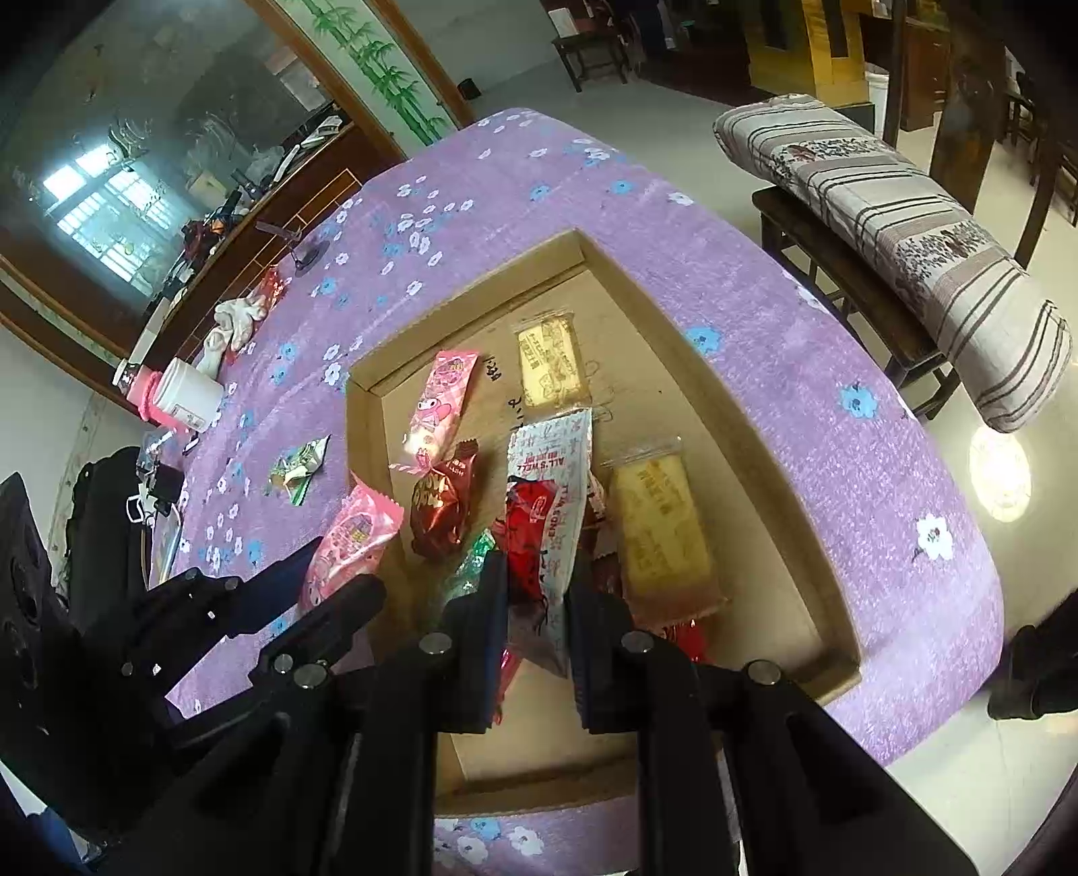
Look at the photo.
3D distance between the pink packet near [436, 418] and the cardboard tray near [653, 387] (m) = 0.134
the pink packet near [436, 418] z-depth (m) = 0.257
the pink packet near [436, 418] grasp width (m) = 0.030
